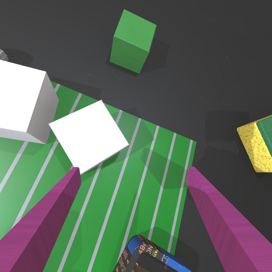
Which sits in front relative to the camera, the spot at (234, 12) or the cube seen at (89, 136)?
Answer:
The cube seen at (89, 136)
Is the spot at (19, 195) more distant from the camera than 23 cm?
Answer:
No
Which one is more distant from the lens: the spot at (7, 17) or the spot at (253, 163)?
Answer:
The spot at (253, 163)
how far away is the cube seen at (89, 136) from the spot at (27, 131)
No need to be exact.
Answer:
~4 cm
For the spot at (27, 131) and the spot at (150, 125), whose distance to the camera is larger?
Answer:
The spot at (150, 125)
